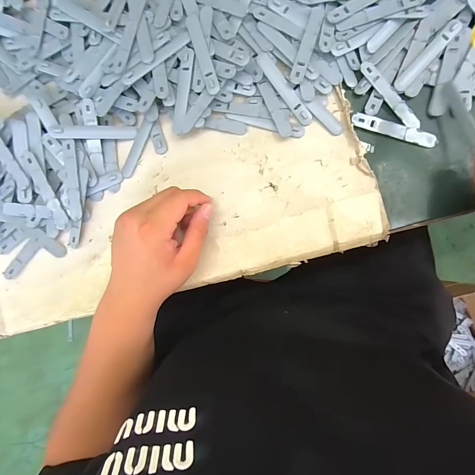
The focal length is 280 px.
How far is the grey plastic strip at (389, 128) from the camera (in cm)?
31.2
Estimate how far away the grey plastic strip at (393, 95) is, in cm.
31.2
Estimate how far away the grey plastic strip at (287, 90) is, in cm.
31.9
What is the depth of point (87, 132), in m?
0.325
